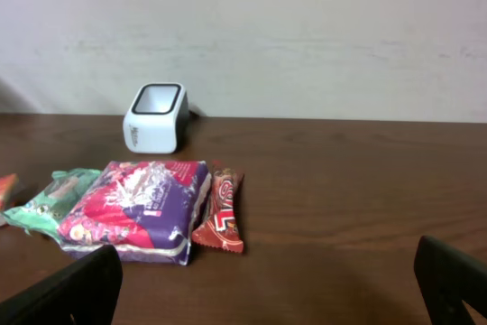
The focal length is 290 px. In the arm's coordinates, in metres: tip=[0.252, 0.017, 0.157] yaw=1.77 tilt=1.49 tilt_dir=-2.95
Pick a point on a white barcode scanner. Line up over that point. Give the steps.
White barcode scanner: pixel (157, 116)
Spot straight below the gripper: below the picture
Error right in the picture ≈ -0.168 m
Error up in the picture ≈ 0.373 m
Picture right, in the arm's axes = (cos(yaw), sin(yaw)) = (cos(1.77), sin(1.77)) = (-0.198, 0.980)
Picture up, in the arm's axes = (-sin(yaw), cos(yaw)) = (-0.980, -0.198)
Move = error right × picture right + error up × picture up = -0.168 × (-0.198, 0.980) + 0.373 × (-0.980, -0.198) = (-0.332, -0.238) m
New position = tip + move = (0.252, 0.017) + (-0.332, -0.238) = (-0.080, -0.221) m
Length of the move = √((-0.332)² + (-0.238)²) = 0.408 m
Lined up already (within 0.02 m)? 0.408 ≥ 0.02, so no
